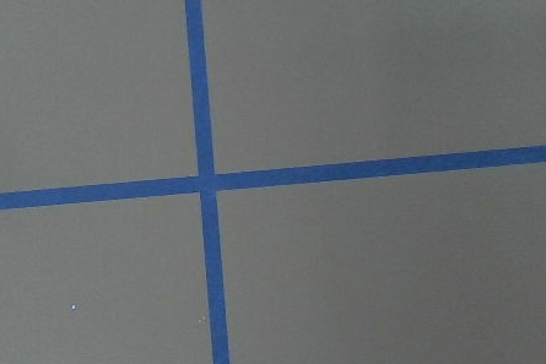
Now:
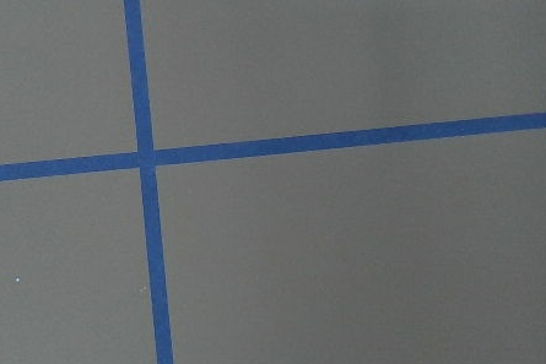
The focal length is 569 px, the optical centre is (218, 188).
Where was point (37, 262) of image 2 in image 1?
[93, 289]
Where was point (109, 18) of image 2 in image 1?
[170, 37]
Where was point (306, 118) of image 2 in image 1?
[375, 142]
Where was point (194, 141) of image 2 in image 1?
[257, 165]
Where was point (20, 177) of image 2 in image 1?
[77, 200]
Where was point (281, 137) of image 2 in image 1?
[349, 162]
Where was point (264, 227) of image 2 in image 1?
[329, 256]
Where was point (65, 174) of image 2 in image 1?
[123, 198]
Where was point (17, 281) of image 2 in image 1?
[73, 308]
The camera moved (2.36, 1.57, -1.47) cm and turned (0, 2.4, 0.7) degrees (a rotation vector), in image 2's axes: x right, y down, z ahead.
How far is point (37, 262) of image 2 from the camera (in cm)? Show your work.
In image 1: (93, 289)
Lens distortion: small
Corrected for the turn = (93, 289) rotated by (0, -2.4, -0.7) degrees = (69, 292)
Shift in x = 69 - 37 = 32 px
Pixels from centre = 69 - 218 = -149 px
Depth = (focal length * move right - pixels from centre * move ahead) / shift = (569 * 2.36 - (-149) * (-1.47)) / 32 = (1342.84 - 219.03) / 32 = 1123.81 / 32 = 35.1 cm
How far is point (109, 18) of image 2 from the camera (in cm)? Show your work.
In image 1: (170, 37)
Lens distortion: small
Corrected for the turn = (170, 37) rotated by (0, -2.4, -0.7) degrees = (144, 37)
Shift in x = 144 - 109 = 35 px
Pixels from centre = 144 - 218 = -74 px
Depth = (focal length * move right - pixels from centre * move ahead) / shift = (569 * 2.36 - (-74) * (-1.47)) / 35 = (1342.84 - 108.78) / 35 = 1234.06 / 35 = 35.3 cm
